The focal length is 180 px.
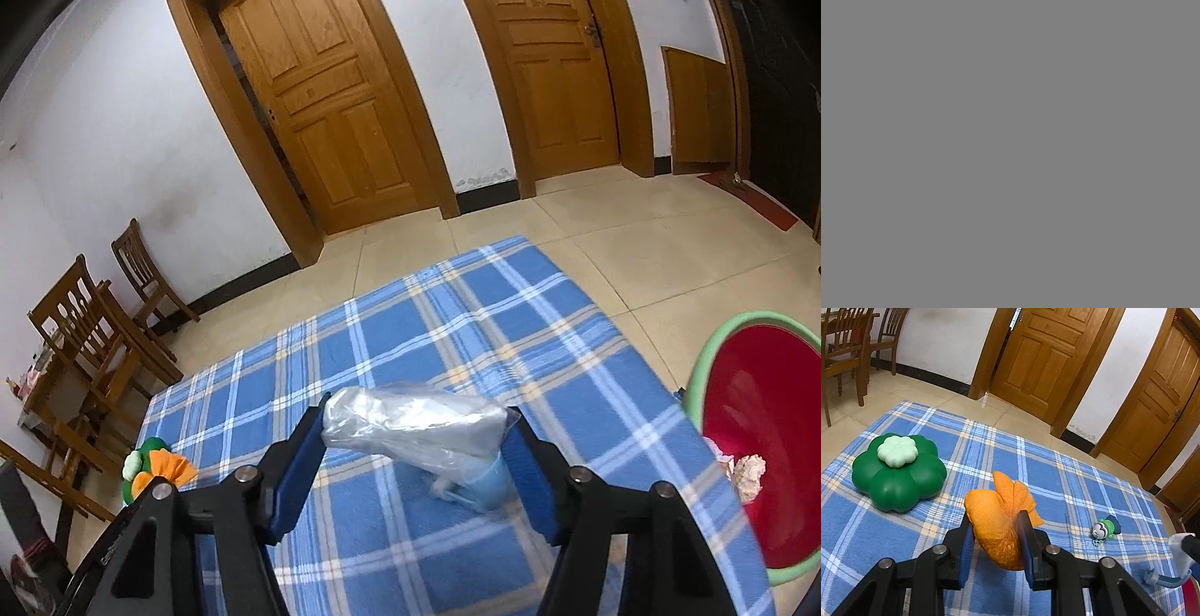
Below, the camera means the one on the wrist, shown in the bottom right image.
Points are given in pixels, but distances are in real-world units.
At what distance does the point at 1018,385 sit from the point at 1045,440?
2.255 feet

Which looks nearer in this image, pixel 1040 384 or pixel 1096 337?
pixel 1096 337

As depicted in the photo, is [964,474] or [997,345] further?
[997,345]

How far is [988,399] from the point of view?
6.108 ft

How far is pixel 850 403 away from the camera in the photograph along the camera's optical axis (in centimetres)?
103.0

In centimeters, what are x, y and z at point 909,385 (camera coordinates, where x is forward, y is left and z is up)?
(155.0, 101.2, 79.2)

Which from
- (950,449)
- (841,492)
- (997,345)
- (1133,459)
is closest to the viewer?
(841,492)

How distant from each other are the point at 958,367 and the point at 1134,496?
1772 millimetres

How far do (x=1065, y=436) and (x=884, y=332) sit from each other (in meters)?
2.35

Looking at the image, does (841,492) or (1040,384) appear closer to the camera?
(841,492)

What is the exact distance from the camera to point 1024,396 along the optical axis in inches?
73.36

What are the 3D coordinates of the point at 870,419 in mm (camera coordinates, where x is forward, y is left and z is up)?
(1001, 983, 311)

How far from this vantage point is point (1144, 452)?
1.81 m

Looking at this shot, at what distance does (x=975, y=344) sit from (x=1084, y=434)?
131.2 centimetres

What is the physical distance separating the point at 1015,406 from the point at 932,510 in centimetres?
192.0

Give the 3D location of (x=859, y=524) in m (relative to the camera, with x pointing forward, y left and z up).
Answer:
(0.108, 0.124, -0.052)

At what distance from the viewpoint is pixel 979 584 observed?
0.12m

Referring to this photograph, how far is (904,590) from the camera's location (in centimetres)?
5.6

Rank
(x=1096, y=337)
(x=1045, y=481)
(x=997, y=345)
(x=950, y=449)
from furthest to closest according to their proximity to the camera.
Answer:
(x=997, y=345), (x=1096, y=337), (x=1045, y=481), (x=950, y=449)

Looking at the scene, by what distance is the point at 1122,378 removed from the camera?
1.26 metres

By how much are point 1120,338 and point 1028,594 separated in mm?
1745

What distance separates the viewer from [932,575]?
55 millimetres

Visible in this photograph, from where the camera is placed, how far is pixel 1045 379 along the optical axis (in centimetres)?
169.5
